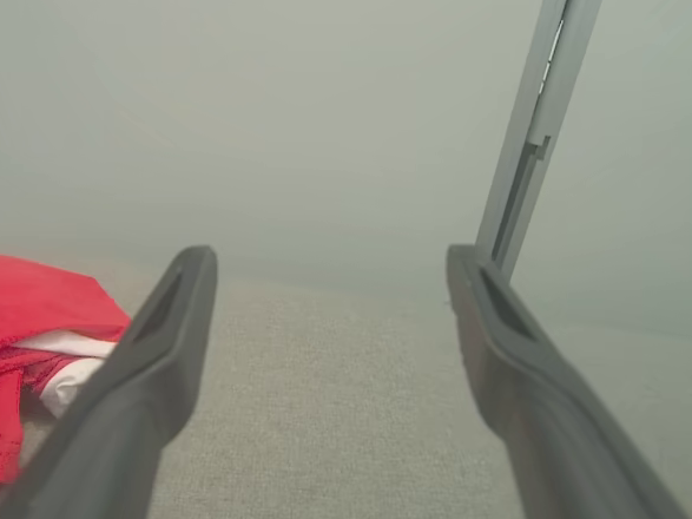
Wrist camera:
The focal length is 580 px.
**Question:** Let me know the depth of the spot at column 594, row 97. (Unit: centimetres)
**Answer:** 78.0 cm.

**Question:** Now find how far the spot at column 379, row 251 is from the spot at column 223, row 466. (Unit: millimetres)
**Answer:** 559 mm.

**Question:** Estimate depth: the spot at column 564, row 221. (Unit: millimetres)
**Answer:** 856 mm.

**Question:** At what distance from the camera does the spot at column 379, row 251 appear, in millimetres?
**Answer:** 850 mm.

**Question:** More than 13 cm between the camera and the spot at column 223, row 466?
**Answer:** Yes.

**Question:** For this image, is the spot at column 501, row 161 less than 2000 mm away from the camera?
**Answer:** Yes.

